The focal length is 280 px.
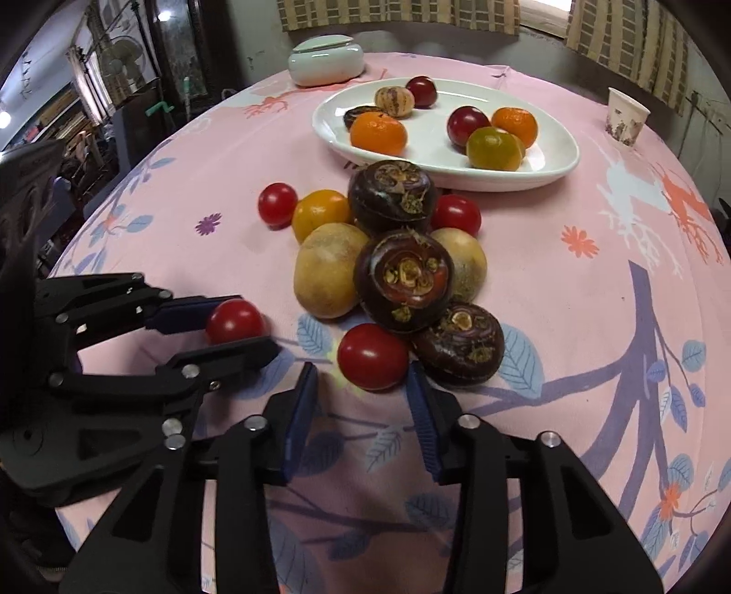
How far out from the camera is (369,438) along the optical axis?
11.3 cm

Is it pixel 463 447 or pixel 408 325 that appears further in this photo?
pixel 408 325

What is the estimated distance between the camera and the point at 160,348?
146 millimetres

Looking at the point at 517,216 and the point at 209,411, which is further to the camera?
the point at 517,216

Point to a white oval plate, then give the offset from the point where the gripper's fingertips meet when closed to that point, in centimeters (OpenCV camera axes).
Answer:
[548, 156], offset (17.7, -17.2, 6.9)

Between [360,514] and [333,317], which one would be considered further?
[333,317]

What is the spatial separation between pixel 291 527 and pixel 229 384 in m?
0.079

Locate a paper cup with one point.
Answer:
(626, 117)

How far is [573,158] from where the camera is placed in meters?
0.160

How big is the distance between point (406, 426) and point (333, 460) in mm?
36

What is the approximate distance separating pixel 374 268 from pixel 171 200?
264 millimetres

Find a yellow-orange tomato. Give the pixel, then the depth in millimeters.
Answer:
(320, 213), 147 millimeters

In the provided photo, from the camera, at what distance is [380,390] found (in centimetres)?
12.5

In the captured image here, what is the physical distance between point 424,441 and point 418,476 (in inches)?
1.23

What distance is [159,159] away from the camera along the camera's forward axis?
0.296m

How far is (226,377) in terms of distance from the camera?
10.5cm

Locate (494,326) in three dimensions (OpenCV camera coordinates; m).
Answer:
(0.059, 0.013, 0.114)

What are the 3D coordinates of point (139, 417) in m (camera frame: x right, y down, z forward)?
(-0.076, 0.041, 0.067)

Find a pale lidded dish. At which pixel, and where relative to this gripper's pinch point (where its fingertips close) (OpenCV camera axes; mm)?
[327,60], offset (-58, -426, 205)

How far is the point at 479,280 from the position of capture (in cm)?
13.1

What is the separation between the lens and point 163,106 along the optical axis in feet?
3.273
